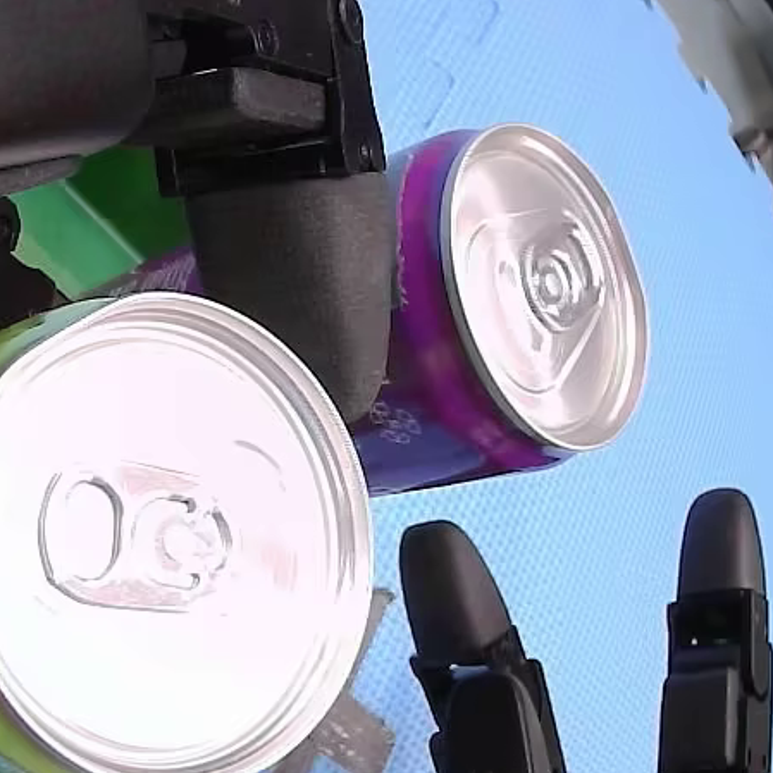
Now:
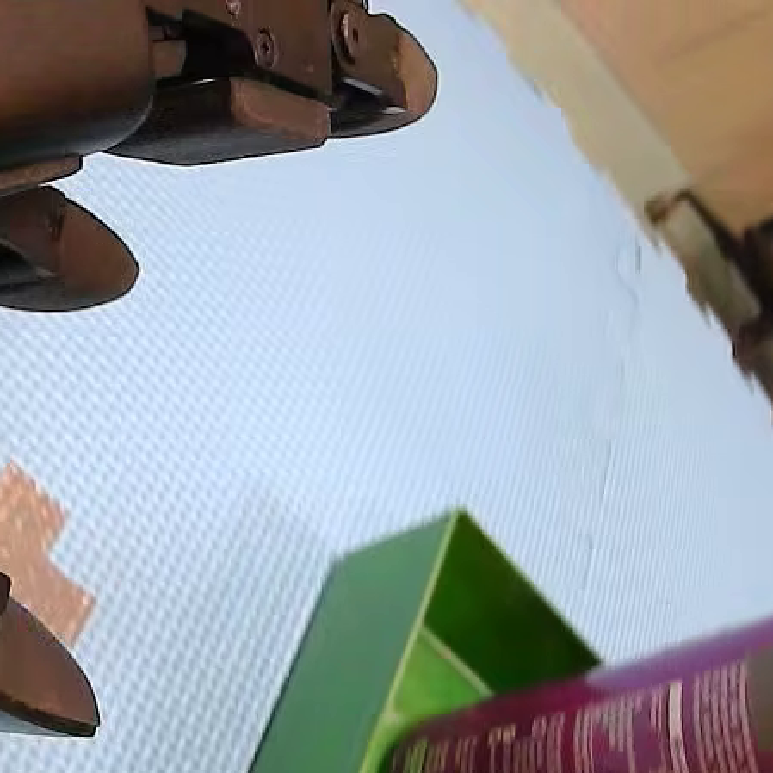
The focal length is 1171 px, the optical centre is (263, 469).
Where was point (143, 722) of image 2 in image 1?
out of view
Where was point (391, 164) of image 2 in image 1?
out of view
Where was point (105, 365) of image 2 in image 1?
out of view
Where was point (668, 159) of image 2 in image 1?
out of view
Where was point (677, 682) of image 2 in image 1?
hidden
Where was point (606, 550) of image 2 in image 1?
hidden
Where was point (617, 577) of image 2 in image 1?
hidden
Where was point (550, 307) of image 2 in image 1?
out of view
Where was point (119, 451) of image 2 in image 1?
out of view
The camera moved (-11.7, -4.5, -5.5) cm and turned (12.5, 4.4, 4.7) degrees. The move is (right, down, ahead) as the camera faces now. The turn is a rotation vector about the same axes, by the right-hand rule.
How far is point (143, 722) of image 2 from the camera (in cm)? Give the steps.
Same point in image 1: out of view, so can't triangulate
Depth by eye ≈ 26.5 cm
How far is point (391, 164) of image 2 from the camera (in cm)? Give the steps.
Same point in image 1: out of view, so can't triangulate
Depth by eye ≈ 42.8 cm
